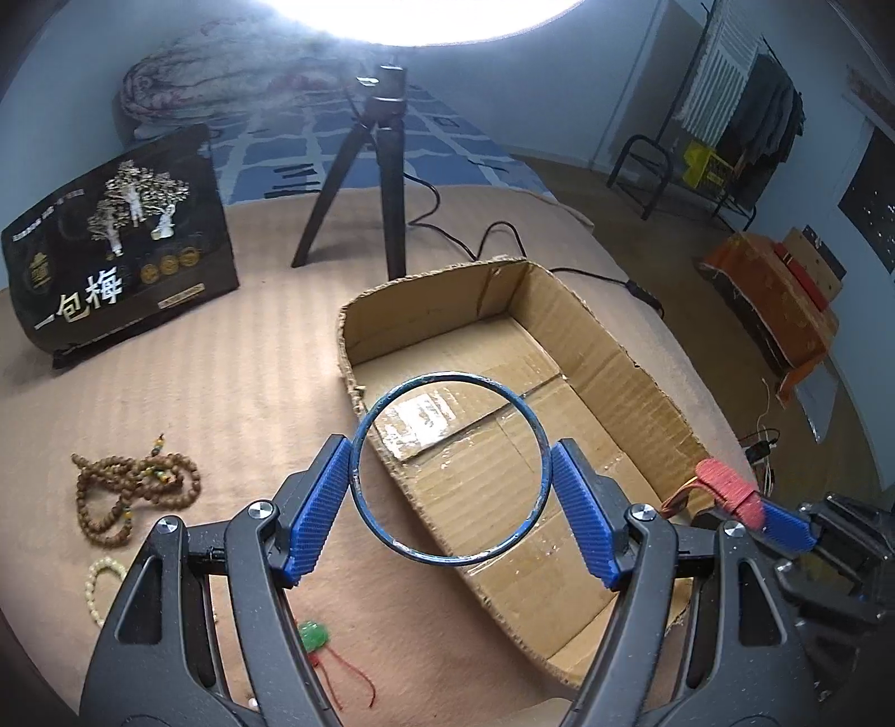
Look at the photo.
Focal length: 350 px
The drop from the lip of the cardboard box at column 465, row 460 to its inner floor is 0.057 m.
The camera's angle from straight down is 38°.
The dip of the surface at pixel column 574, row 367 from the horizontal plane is 79°.
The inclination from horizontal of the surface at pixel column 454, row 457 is 4°.
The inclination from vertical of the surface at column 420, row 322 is 8°.
